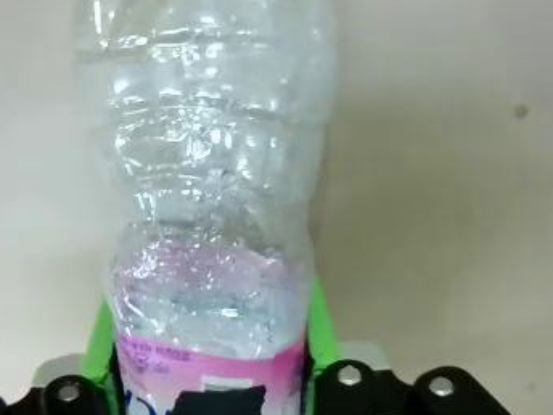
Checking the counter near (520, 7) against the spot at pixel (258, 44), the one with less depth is the spot at pixel (258, 44).
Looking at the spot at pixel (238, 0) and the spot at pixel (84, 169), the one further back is the spot at pixel (84, 169).
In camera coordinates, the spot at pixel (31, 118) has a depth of 14.9 cm.
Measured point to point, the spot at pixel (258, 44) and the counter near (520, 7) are 7.2 cm apart.
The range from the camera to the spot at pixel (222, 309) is 11.2 cm.
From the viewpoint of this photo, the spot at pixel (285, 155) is 12.0 cm away.
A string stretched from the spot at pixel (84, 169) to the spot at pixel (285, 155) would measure 6.3 cm.
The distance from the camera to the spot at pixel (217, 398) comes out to 11.4 cm.
